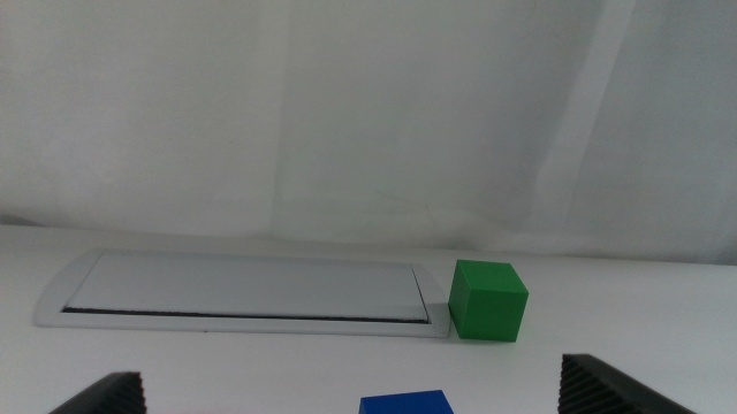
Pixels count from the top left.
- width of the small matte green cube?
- Approx. 0.067 meters
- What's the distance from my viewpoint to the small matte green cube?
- Approx. 0.424 meters
